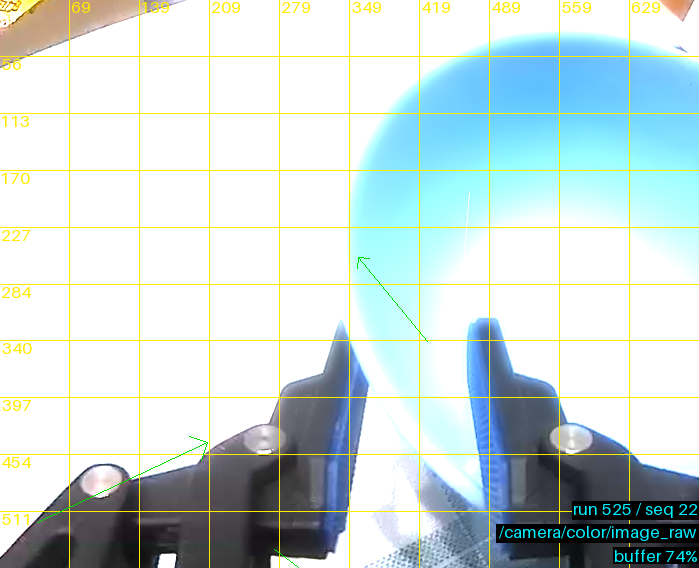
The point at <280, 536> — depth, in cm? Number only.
7.1

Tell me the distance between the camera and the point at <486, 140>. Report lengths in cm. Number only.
17.5

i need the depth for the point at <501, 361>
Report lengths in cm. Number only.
10.1

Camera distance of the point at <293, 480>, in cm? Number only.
7.8

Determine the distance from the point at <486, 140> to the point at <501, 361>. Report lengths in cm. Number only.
9.9

